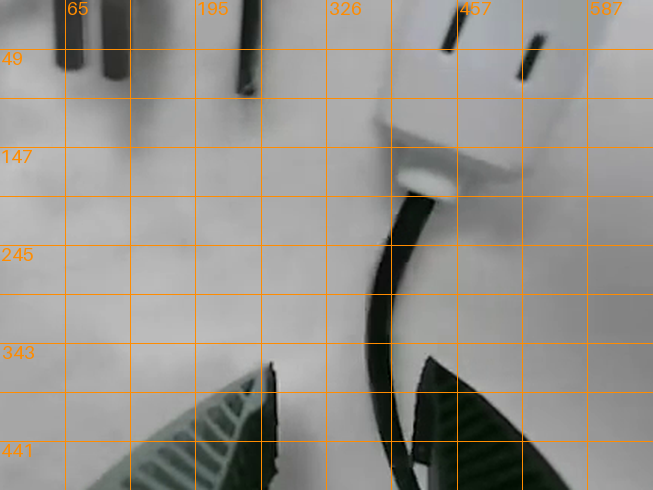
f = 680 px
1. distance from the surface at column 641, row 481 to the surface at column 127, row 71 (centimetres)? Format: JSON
{"estimate_cm": 11.8}
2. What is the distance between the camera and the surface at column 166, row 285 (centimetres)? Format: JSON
{"estimate_cm": 12.5}
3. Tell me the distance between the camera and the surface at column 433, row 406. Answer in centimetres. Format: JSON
{"estimate_cm": 12.7}
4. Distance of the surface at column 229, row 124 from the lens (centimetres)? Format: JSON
{"estimate_cm": 11.7}
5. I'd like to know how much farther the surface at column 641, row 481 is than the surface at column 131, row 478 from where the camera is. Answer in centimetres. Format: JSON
{"estimate_cm": 2.8}
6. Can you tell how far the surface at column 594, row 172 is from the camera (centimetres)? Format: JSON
{"estimate_cm": 11.6}
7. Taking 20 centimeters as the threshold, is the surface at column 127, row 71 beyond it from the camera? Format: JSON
{"estimate": false}
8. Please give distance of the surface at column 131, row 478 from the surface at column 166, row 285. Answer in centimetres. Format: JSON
{"estimate_cm": 3.6}
